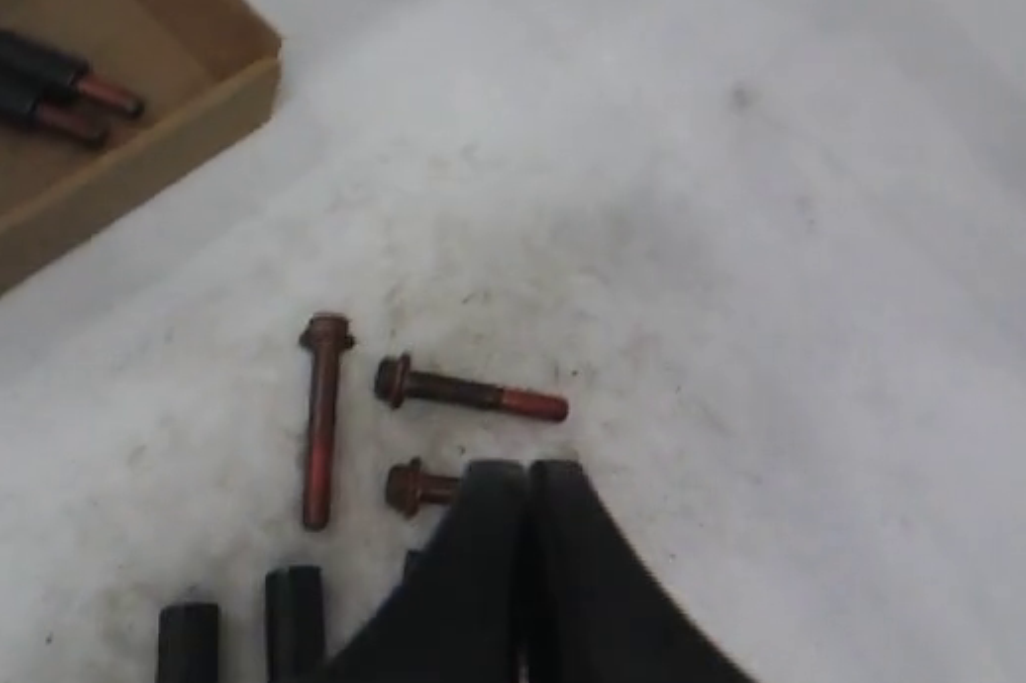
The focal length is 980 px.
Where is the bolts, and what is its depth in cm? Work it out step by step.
Pixel: (325, 418)
Opposite edges: (326, 313), (326, 525)
Apparent span = 525 - 313 = 212 px
Actual span ≈ 7.3 cm
Depth = focal length * actual span / apparent span = 980 * 7.3 / 212 = 33.7 cm
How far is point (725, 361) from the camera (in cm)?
40.3
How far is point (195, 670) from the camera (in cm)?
29.0
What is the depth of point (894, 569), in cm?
37.6
